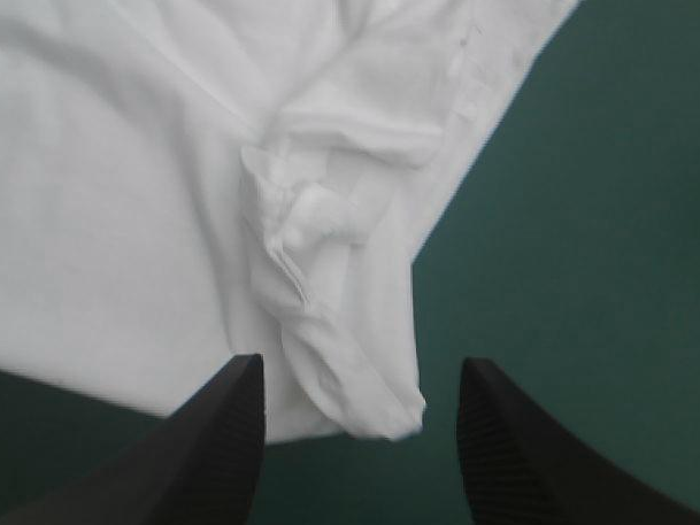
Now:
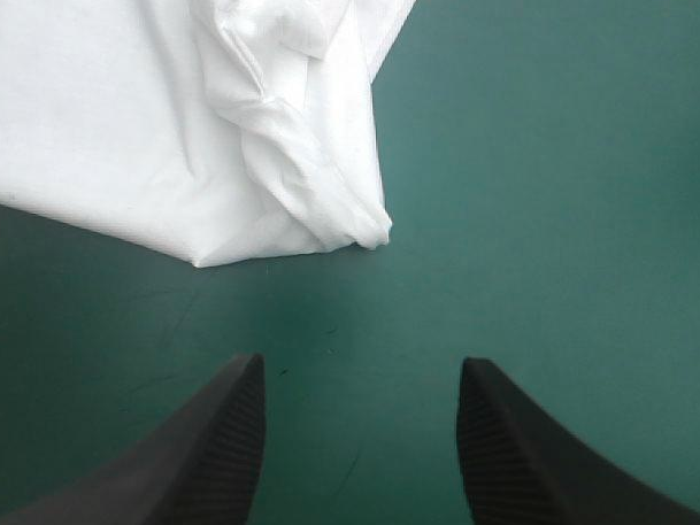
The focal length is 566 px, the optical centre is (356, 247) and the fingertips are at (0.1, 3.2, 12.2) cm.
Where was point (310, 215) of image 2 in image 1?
[346, 418]
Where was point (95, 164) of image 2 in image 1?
[141, 348]
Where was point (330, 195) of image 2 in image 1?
[366, 400]
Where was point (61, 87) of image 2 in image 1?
[112, 272]
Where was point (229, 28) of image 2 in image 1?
[277, 247]
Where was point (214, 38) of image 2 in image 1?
[263, 253]
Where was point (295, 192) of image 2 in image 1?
[332, 396]
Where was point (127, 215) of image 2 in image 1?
[168, 400]
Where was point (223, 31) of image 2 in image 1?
[272, 251]
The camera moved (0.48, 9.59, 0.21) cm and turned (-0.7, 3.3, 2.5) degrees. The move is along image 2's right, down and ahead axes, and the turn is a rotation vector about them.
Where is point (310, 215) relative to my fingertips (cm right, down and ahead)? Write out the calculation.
Same point in image 1: (346, 418)
Lens distortion: small
With the camera's turn undone = (346, 418) rotated by (0.7, -3.3, -2.5) degrees = (321, 412)
Parallax in y = 412 − 215 = 197 px
Pixels from centre = 412 − 247 = 165 px
Depth = (focal length × move down − pixels from centre × move ahead) ÷ parallax = (566 × 9.59 − 165 × 0.21) ÷ 197 = (5427.94 − 34.65) ÷ 197 = 5393.29 ÷ 197 = 27.4 cm
Right of the camera = (x − centre x) × depth ÷ focal length = (310 − 356) × 27.4 ÷ 566 = -2.2 cm
Down from the camera = (y − centre y) × depth ÷ focal length = (215 − 247) × 27.4 ÷ 566 = -1.5 cm
From the fingertips = (right, down, depth) − fingertips = (-2.2, -1.5, 27.4) − (0.1, 3.2, 12.2) = (-2.3, -4.7, 15.2) cm
Between the fingers? no
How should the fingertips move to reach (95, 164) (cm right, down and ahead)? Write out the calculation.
Same point in image 1: (141, 348)
Lens distortion: small
With the camera's turn undone = (141, 348) rotated by (0.7, -3.3, -2.5) degrees = (108, 353)
Parallax in y = 353 − 164 = 189 px
Pixels from centre = 353 − 247 = 106 px
Depth = (focal length × move down − pixels from centre × move ahead) ÷ parallax = (566 × 9.59 − 106 × 0.21) ÷ 189 = (5427.94 − 22.26) ÷ 189 = 5405.68 ÷ 189 = 28.6 cm
Right of the camera ≈ -13.0 cm
Down from the camera ≈ -4.2 cm
From the fingertips = (right, down, depth) − fingertips = (-13.0, -4.2, 28.6) − (0.1, 3.2, 12.2) = (-13.1, -7.4, 16.4) cm
Between the fingers? no
